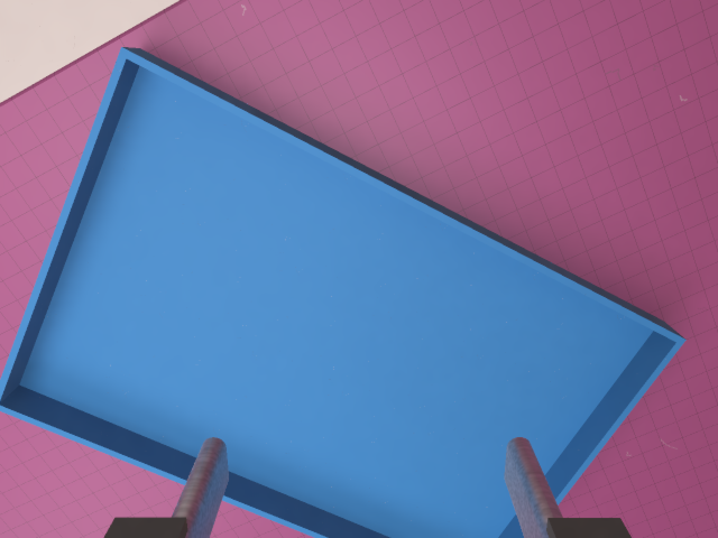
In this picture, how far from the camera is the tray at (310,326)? 12.4 inches.
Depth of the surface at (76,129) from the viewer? 11.1 inches.
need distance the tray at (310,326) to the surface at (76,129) 5.9 inches.
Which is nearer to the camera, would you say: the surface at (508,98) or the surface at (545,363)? The surface at (508,98).
